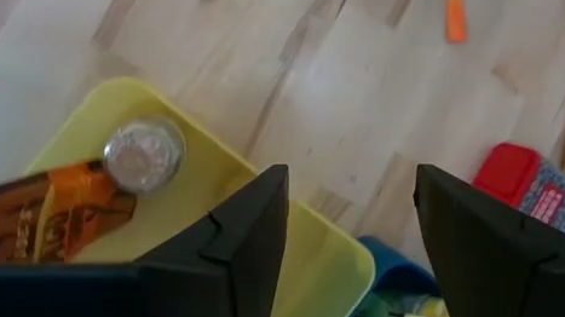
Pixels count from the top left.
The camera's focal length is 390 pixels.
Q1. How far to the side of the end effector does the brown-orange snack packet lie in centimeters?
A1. 12.9 centimeters left

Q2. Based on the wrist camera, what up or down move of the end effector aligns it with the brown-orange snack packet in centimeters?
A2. 4.2 centimeters down

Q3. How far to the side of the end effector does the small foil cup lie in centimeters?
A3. 10.0 centimeters left

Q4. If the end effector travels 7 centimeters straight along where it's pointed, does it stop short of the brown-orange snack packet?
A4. No

